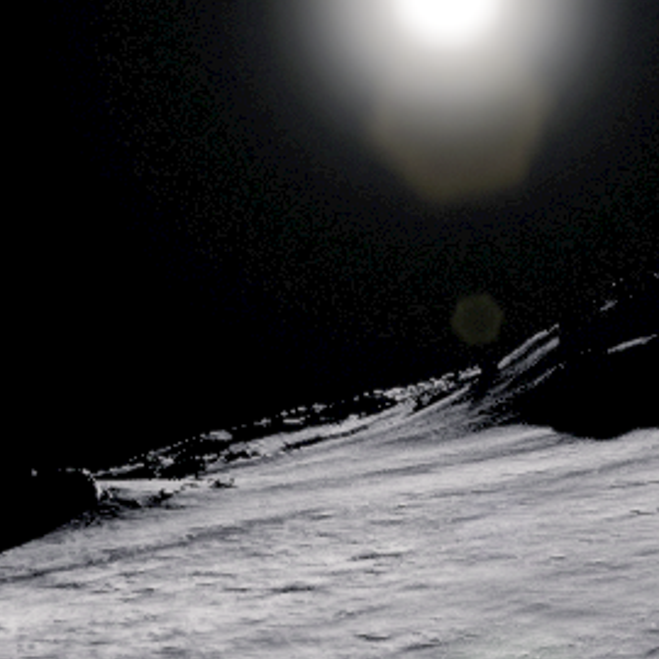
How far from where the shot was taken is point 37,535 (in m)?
44.8

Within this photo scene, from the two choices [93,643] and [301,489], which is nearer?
[93,643]

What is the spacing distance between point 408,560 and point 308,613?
14.3 ft

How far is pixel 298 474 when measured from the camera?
57673 millimetres

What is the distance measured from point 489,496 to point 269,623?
1487 centimetres

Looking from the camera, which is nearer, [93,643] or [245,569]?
[93,643]

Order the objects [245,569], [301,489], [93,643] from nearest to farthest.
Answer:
[93,643] → [245,569] → [301,489]

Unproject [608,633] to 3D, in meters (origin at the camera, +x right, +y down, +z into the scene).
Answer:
(4.13, 4.61, 10.66)

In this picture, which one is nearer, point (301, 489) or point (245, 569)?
point (245, 569)

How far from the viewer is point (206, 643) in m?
15.1

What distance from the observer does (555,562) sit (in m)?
15.8

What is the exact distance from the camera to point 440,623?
1306 centimetres

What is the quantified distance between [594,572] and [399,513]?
48.0ft

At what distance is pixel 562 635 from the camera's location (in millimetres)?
11008

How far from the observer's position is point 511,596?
13.8 metres

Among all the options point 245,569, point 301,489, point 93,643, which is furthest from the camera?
point 301,489

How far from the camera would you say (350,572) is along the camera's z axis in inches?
760

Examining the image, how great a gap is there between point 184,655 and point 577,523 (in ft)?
35.1

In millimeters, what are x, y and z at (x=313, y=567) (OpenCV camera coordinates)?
(-352, 6620, 20988)

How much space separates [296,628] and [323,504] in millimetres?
21775

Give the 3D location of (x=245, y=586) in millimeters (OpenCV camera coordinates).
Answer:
(-2042, 6761, 20103)

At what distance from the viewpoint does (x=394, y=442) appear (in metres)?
69.8

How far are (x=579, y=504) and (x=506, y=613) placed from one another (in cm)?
1121
